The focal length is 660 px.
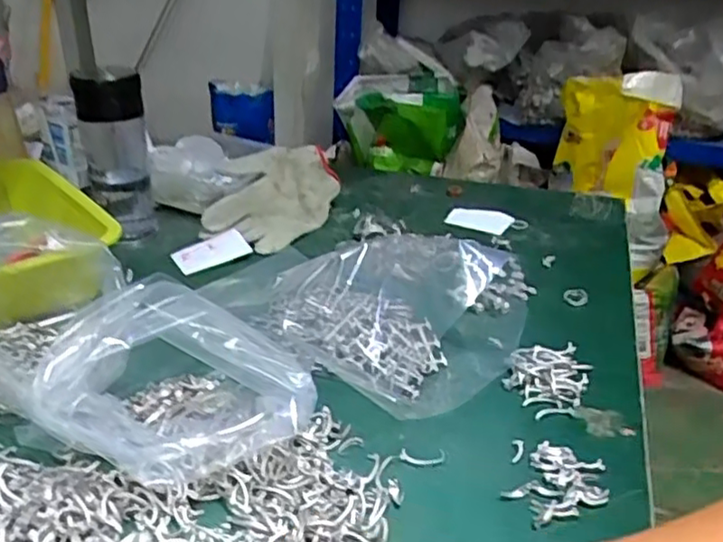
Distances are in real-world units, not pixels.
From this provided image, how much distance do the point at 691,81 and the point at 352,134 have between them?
2.746 feet

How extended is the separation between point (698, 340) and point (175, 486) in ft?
5.505

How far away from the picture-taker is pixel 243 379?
17.39 inches

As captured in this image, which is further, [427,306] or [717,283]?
[717,283]

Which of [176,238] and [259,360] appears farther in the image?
[176,238]

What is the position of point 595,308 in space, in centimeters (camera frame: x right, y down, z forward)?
(22.3, 3.6, 63.1)

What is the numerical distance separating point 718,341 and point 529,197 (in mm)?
1136

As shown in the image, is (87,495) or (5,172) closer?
(87,495)

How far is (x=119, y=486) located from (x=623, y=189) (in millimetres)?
1660

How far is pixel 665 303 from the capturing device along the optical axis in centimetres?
179.1

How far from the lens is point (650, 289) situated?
176.1 centimetres

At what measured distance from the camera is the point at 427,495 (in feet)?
1.391

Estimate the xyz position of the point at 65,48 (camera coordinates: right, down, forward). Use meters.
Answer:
(-0.401, -0.302, 0.897)

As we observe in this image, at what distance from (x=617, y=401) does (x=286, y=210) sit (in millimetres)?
430

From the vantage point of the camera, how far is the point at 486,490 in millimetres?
431

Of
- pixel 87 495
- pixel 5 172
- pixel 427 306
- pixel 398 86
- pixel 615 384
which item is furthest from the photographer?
pixel 398 86

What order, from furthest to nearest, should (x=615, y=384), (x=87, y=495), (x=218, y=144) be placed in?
(x=218, y=144)
(x=615, y=384)
(x=87, y=495)

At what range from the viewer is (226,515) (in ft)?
1.332

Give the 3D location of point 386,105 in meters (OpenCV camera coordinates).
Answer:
(0.062, -0.412, 1.645)

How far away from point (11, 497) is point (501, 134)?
166.3cm

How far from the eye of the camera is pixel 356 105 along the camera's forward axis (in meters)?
1.692

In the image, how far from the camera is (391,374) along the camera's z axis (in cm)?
51.6

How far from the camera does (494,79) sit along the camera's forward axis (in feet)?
6.032
